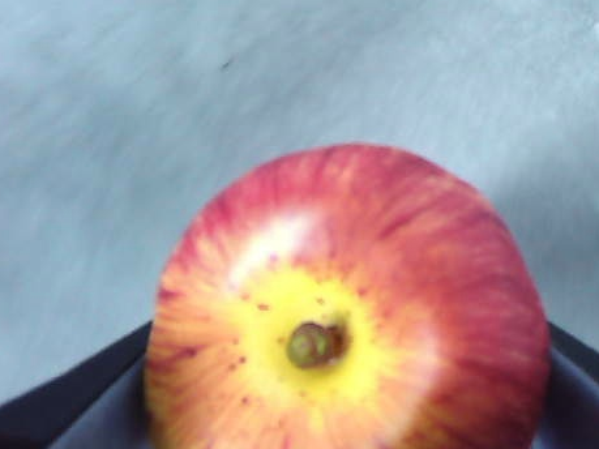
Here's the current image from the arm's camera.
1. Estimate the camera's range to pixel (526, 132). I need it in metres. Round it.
0.29
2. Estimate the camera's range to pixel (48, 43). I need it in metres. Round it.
0.31
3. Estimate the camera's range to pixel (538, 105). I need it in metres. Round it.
0.29
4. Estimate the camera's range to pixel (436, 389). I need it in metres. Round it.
0.08
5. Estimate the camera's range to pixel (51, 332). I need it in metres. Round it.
0.29
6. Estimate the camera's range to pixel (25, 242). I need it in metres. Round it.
0.30
